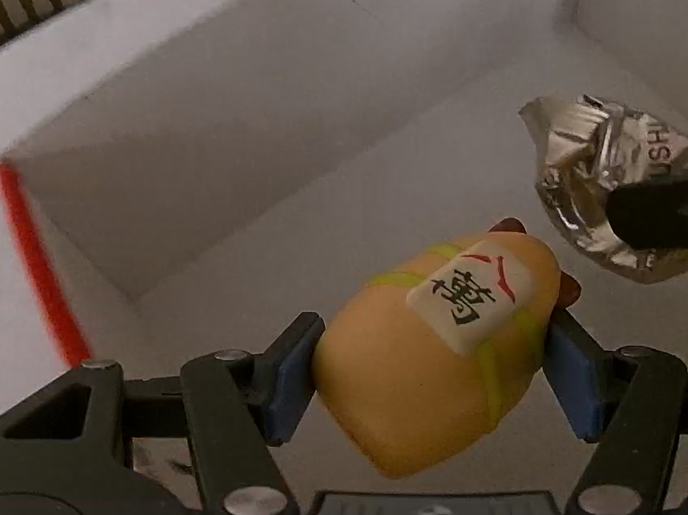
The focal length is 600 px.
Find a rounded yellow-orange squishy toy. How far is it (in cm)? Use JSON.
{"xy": [424, 361], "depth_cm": 10.7}
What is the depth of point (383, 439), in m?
0.105
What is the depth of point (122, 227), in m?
0.202
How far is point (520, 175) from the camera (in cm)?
27.2
